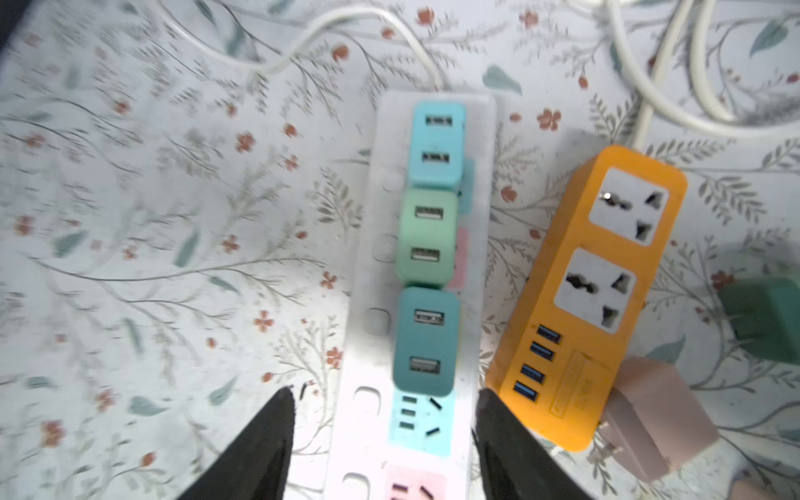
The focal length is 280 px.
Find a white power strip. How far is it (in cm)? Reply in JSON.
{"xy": [359, 381], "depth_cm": 16.2}
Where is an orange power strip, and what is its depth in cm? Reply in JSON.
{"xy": [592, 282], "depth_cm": 15.6}
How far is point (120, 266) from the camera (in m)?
0.226
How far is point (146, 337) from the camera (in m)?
0.213
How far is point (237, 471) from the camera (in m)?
0.063
